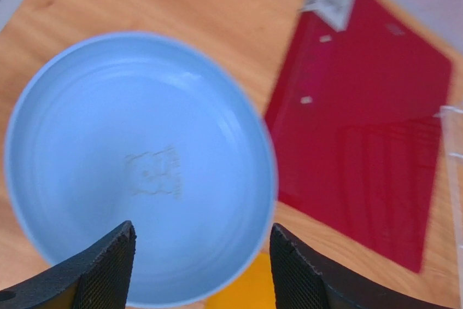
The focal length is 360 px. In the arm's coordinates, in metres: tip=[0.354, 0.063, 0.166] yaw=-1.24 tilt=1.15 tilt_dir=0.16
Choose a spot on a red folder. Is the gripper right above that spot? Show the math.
Red folder: pixel (359, 96)
Going straight down, the gripper lands at: (135, 251)
Offset right in the picture ≈ 0.248 m
Offset up in the picture ≈ 0.184 m
Picture right, in the arm's axes = (cos(yaw), sin(yaw)) = (cos(-1.24), sin(-1.24)) = (0.325, -0.946)
Picture up, in the arm's axes = (-sin(yaw), cos(yaw)) = (0.946, 0.325)
Move = offset right × picture right + offset up × picture up = 0.248 × (0.325, -0.946) + 0.184 × (0.946, 0.325) = (0.255, -0.175) m
Target = tip + move = (0.354, 0.063) + (0.255, -0.175) = (0.609, -0.112) m
Length of the move = √(0.255² + (-0.175)²) = 0.309 m
Lined up (within 0.02 m)? 0.309 ≥ 0.02, so no
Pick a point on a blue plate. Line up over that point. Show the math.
Blue plate: pixel (139, 144)
Going straight down, the gripper lands at: (135, 251)
Offset right in the picture ≈ -0.007 m
Offset up in the picture ≈ 0.083 m
Picture right, in the arm's axes = (cos(yaw), sin(yaw)) = (cos(-1.24), sin(-1.24)) = (0.325, -0.946)
Picture up, in the arm's axes = (-sin(yaw), cos(yaw)) = (0.946, 0.325)
Move = offset right × picture right + offset up × picture up = -0.007 × (0.325, -0.946) + 0.083 × (0.946, 0.325) = (0.076, 0.034) m
Target = tip + move = (0.354, 0.063) + (0.076, 0.034) = (0.430, 0.097) m
Length of the move = √(0.076² + 0.034²) = 0.083 m
Lined up to begin with (within 0.02 m)? 0.083 ≥ 0.02, so no
